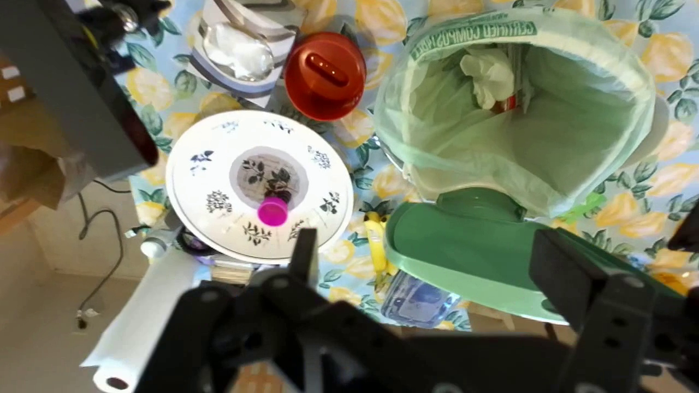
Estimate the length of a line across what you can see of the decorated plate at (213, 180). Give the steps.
Real size ≈ 33.7 cm
Edge pixels: (173, 152), (348, 222)
Size in pixels = √((348 − 173)² + (222 − 152)²) = 188 px
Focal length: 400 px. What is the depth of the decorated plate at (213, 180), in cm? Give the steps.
Depth = focal length × real size / size in pixels = 400 × 33.7 / 188 = 71.7 cm
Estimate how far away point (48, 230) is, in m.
2.074
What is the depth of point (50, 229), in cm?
206.8
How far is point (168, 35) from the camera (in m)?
0.632
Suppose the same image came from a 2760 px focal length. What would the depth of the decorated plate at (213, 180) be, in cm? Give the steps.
Depth = focal length × real size / size in pixels = 2760 × 33.7 / 188 = 494.7 cm
